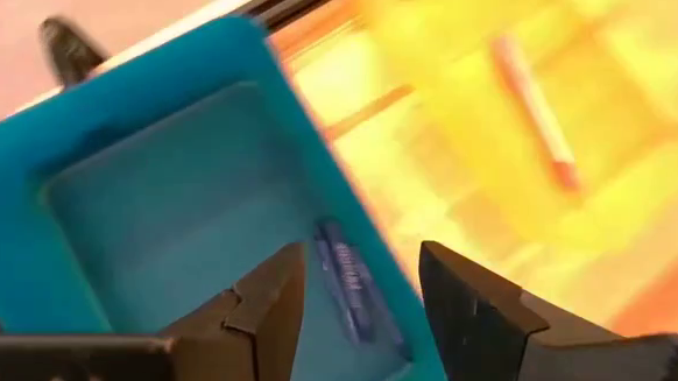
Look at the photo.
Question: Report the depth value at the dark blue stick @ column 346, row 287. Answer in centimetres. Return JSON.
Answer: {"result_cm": 26.0}

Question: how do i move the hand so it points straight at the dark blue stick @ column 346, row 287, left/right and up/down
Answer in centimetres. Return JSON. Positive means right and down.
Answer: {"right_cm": -0.2, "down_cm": 9.3}

